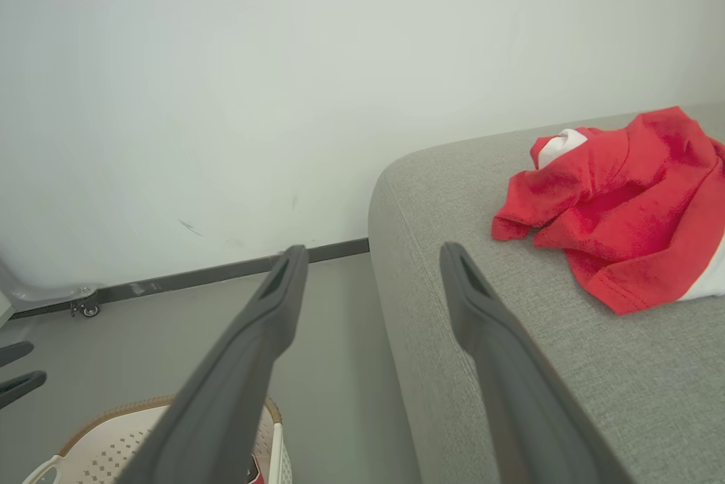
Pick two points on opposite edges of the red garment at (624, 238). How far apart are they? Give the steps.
Physical size ≈ 13.2 cm
Opposite edges: (599, 130), (641, 309)
Size in the image = √((641 − 599)² + (309 − 130)²) = 184 px
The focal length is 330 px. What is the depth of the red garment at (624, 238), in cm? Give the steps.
Distance from the camera = focal length × physical size / size in the image = 330 × 13.2 / 184 = 23.7 cm
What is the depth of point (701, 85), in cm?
72.4
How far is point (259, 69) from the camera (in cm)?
64.1
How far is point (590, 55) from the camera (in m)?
0.67
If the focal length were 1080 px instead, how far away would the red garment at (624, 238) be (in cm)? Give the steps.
Distance from the camera = focal length × physical size / size in the image = 1080 × 13.2 / 184 = 77.5 cm
